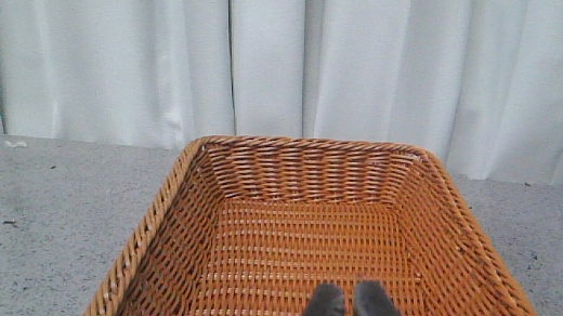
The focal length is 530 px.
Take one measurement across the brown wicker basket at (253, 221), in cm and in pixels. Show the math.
Physical span: about 24.5 cm
Edge pixels: (96, 292), (501, 261)
Span in pixels = sqrt((501 - 96)^2 + (292 - 261)^2) = 406 px
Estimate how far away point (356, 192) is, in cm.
54.1
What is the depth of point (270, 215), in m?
0.496
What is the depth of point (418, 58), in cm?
61.2
